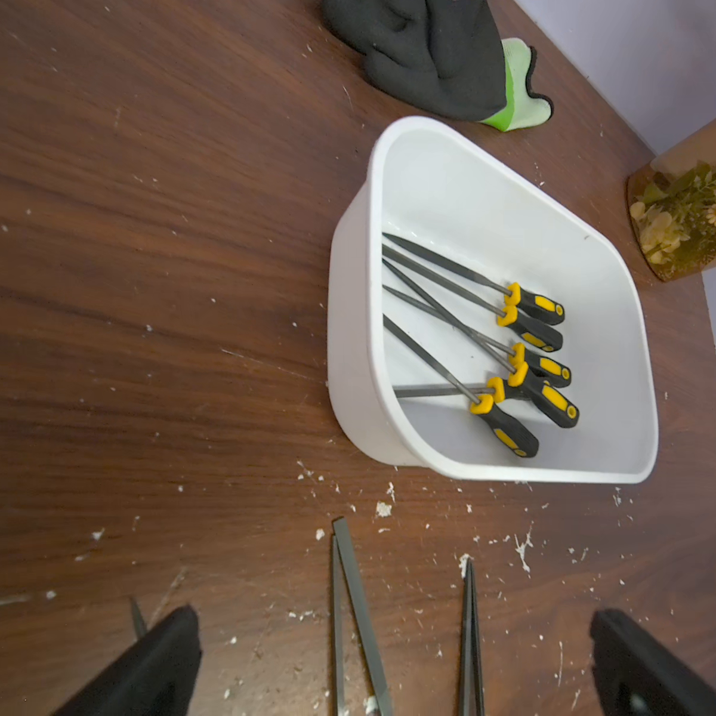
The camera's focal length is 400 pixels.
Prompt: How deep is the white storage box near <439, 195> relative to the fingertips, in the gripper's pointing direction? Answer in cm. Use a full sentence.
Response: Along the gripper's pointing direction, the white storage box near <439, 195> lies ahead of the fingertips by 19.6 cm.

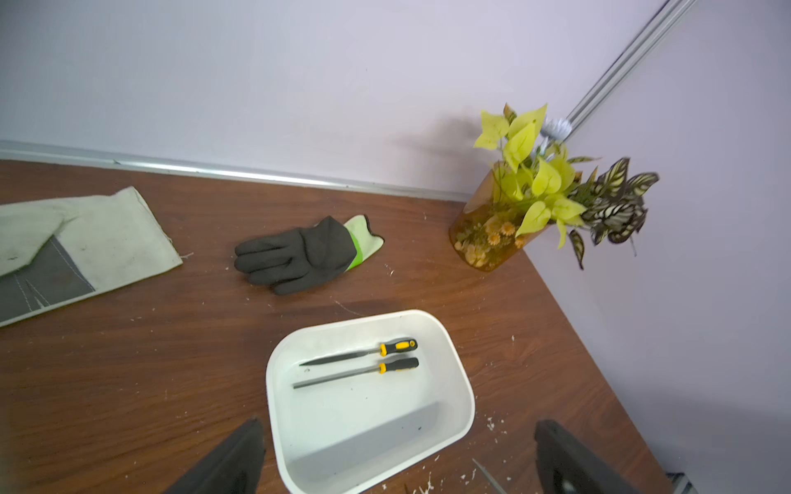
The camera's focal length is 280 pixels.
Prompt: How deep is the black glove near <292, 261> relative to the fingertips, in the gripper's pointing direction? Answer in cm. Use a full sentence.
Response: Along the gripper's pointing direction, the black glove near <292, 261> lies ahead of the fingertips by 30.9 cm.

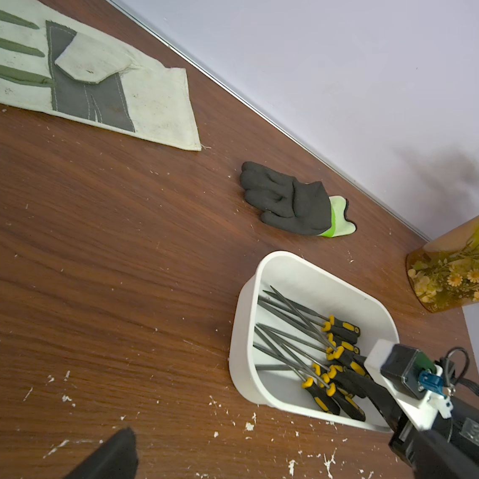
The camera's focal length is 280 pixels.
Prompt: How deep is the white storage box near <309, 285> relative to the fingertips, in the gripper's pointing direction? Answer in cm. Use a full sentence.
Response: Along the gripper's pointing direction, the white storage box near <309, 285> lies ahead of the fingertips by 27.3 cm.

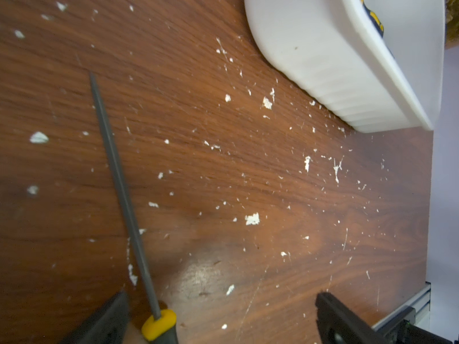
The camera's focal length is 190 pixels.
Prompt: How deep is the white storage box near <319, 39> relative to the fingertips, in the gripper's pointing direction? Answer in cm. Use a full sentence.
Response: Along the gripper's pointing direction, the white storage box near <319, 39> lies ahead of the fingertips by 7.6 cm.

